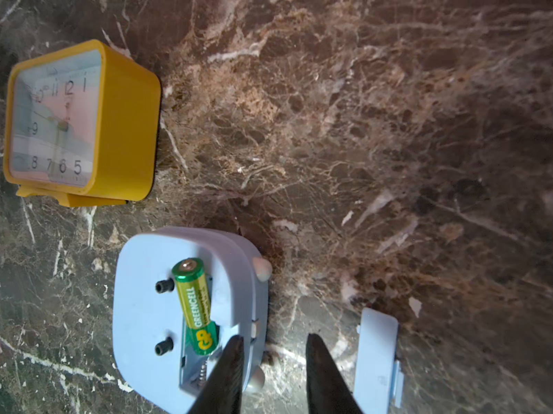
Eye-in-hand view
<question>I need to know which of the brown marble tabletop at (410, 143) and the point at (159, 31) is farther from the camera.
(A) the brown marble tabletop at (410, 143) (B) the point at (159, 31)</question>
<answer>B</answer>
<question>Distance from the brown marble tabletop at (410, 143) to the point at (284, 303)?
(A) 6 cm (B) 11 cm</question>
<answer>B</answer>
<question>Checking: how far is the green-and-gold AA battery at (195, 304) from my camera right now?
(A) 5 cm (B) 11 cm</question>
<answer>B</answer>
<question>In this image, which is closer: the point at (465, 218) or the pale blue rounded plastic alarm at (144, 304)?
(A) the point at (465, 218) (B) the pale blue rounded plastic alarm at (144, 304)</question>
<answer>A</answer>
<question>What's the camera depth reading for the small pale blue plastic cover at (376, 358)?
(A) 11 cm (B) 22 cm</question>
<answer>A</answer>
